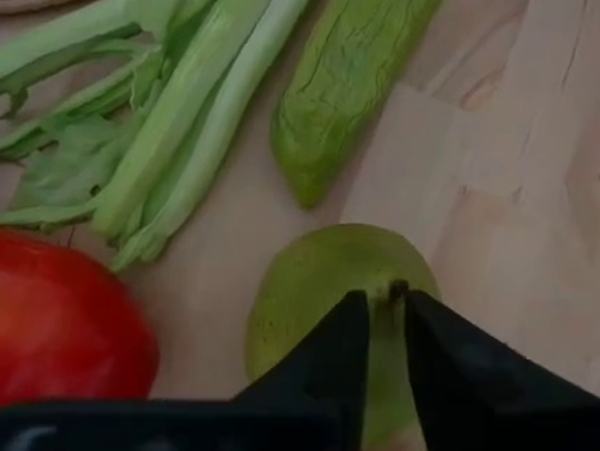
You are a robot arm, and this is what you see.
> Please give the three-axis offset from the jaws to the red pepper at (23, 329). I need it in centimetres.
11.4 centimeters to the left / 2.2 centimeters down / 2.8 centimeters forward
> to get to the green fruit at (348, 257), which way does the gripper go and how far on each axis
I need it in centimetres.
1.1 centimeters to the left / 0.3 centimeters up / 2.7 centimeters forward
> How much farther forward along the approach axis is the cucumber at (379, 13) than the fingertips? I need it in centimetres.
10.3 centimeters
